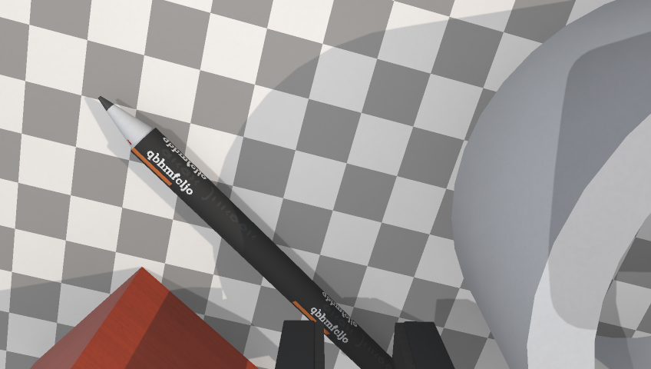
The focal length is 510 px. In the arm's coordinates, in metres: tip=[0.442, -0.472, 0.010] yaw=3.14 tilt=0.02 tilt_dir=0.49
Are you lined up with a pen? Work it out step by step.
Pen: pixel (246, 237)
Spot straight below the gripper: (352, 300)
Error right in the image ≈ -0.025 m
Error up in the image ≈ 0.021 m
Image right, in the arm's axes = (cos(yaw), sin(yaw)) = (cos(3.14), sin(3.14)) = (-1.000, 0.002)
Image up, in the arm's axes = (-sin(yaw), cos(yaw)) = (-0.002, -1.000)
Move = error right × image right + error up × image up = -0.025 × (-1.000, 0.002) + 0.021 × (-0.002, -1.000) = (0.025, -0.021) m
New position = tip + move = (0.442, -0.472) + (0.025, -0.021) = (0.467, -0.493) m
Distance to move = √(0.025² + (-0.021)²) = 0.033 m
Lined up (within 0.02 m)? 0.033 ≥ 0.02, so no
